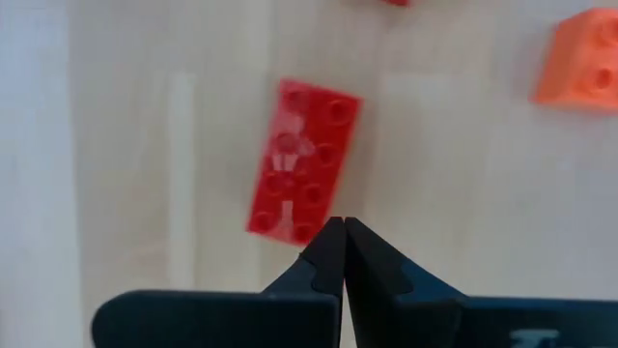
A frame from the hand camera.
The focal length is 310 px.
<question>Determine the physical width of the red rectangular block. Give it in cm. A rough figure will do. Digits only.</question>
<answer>3</answer>
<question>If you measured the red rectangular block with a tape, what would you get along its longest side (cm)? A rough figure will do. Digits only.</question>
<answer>6</answer>
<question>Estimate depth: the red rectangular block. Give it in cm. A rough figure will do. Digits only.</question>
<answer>12</answer>
